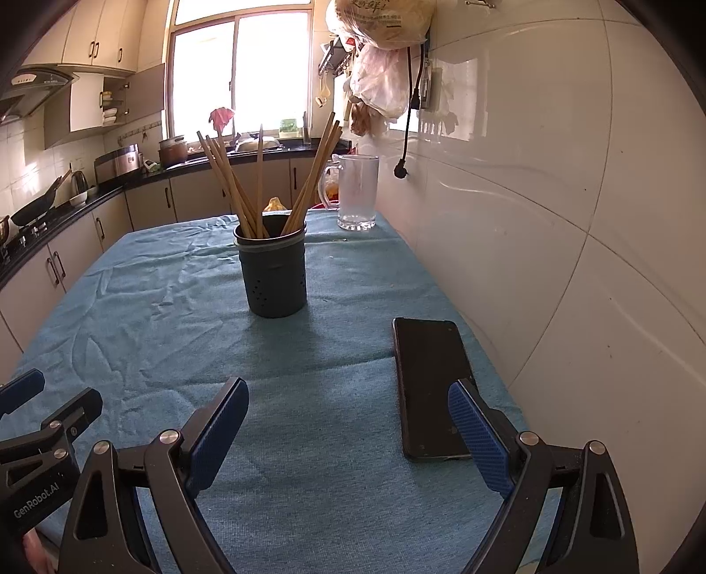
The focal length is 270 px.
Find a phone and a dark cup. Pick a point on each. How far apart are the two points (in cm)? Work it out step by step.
Phone: pixel (430, 351), depth ≈ 26.1 cm
Dark cup: pixel (273, 268), depth ≈ 26.9 cm
Gap in the image plane ≈ 18.0 cm
Depth gap = 26.9 - 26.1 = 0.8 cm
Total distance = √(gap in the image plane² + depth gap²) = √(18.0² + 0.8²) = 18.0 cm
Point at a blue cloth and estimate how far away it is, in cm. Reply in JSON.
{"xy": [314, 487], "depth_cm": 16.1}
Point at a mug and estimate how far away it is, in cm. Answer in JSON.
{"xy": [356, 172], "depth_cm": 47.0}
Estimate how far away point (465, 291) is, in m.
0.502
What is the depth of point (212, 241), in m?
0.481
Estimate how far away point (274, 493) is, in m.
0.153
